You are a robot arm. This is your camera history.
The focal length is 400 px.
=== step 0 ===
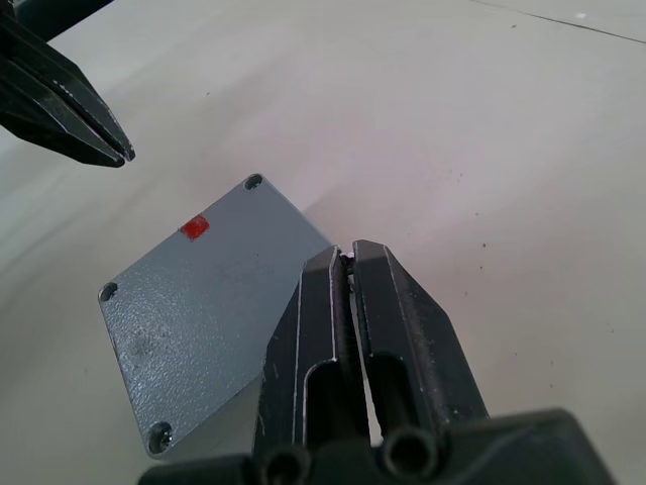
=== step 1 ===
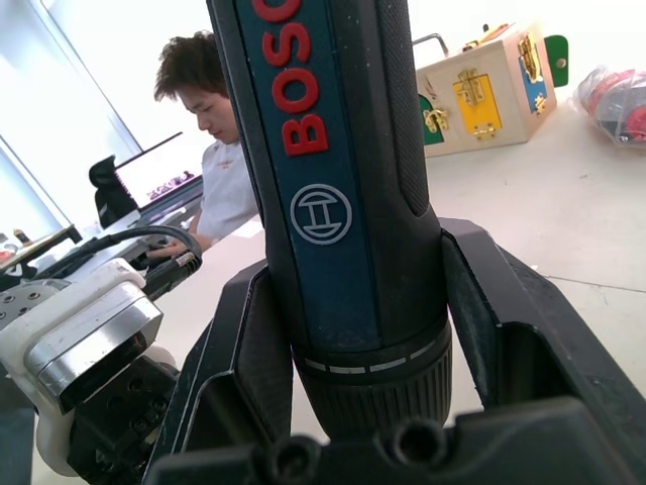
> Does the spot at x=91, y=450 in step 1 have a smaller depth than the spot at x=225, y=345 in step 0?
nope
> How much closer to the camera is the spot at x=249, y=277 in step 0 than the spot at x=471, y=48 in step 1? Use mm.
355 millimetres
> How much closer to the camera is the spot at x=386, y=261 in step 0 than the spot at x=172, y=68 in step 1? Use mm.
852 millimetres
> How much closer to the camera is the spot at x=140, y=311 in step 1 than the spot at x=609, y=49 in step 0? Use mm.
87 millimetres
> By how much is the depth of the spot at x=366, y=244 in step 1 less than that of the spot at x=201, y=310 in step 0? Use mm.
51 millimetres
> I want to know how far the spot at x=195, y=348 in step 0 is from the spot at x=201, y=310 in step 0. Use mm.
12 millimetres
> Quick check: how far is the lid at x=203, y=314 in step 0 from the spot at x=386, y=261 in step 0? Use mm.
66 millimetres
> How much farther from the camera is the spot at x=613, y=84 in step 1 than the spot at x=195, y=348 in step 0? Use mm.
259 millimetres
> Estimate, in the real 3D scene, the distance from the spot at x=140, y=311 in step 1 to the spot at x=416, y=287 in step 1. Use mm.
98 millimetres
